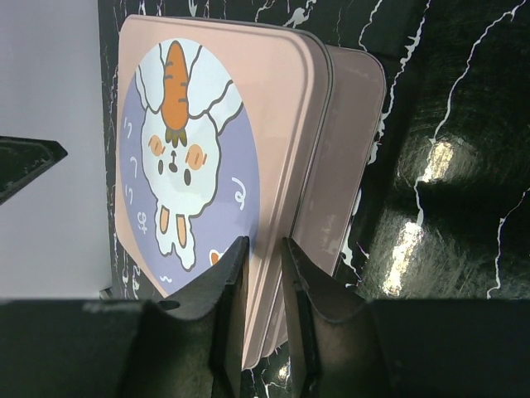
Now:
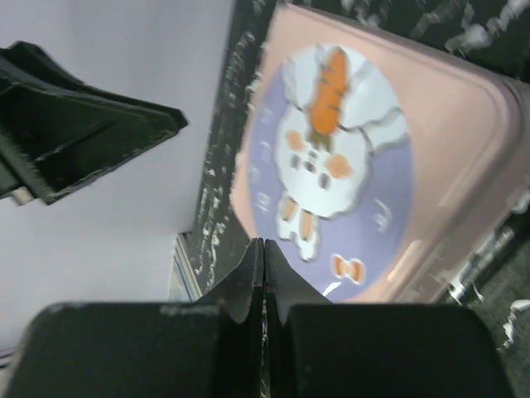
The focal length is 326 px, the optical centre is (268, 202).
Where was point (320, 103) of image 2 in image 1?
[171, 99]
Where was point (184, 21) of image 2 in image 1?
[55, 63]
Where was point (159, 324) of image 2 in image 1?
on the gripper
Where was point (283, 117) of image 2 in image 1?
[144, 125]
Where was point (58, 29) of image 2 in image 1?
out of view
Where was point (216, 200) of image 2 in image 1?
hidden
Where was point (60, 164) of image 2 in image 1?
out of view
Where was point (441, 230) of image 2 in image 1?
[291, 188]
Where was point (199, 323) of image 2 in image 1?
on the gripper
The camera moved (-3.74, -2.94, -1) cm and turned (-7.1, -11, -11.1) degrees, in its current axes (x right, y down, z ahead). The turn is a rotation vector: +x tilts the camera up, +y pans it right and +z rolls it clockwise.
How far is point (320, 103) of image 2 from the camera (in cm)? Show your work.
Same point in image 1: (171, 99)
Lens distortion: small
Without the rotation = (171, 99) rotated by (7.1, 11, 11.1) degrees = (258, 46)
Parallax in x = 258 - 320 = -62 px
Pixels from centre = 258 - 268 = -10 px
Depth = (focal length * move right - pixels from centre * move ahead) / parallax = (326 * (-3.74) - (-10) * (-1)) / (-62) = (-1219.24 - 10) / (-62) = -1229.24 / (-62) = 19.8 cm
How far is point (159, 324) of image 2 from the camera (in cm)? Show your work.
Same point in image 1: it moves with the camera, so can't triangulate
Estimated depth ~ 3.3 cm
